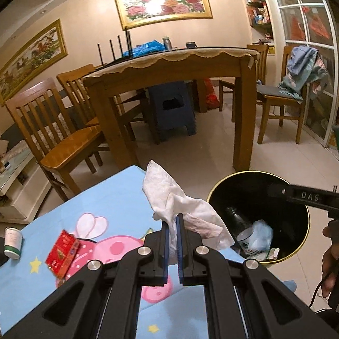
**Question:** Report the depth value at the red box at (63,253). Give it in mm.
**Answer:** 236 millimeters

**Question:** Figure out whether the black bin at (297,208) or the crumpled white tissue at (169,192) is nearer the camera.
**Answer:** the crumpled white tissue

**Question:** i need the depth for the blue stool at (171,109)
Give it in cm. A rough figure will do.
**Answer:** 136 centimeters

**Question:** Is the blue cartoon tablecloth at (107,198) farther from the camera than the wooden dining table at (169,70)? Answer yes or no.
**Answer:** no

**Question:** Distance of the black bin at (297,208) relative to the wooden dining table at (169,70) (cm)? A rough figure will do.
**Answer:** 71 centimeters

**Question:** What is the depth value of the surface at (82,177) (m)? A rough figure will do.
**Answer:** 1.33 meters

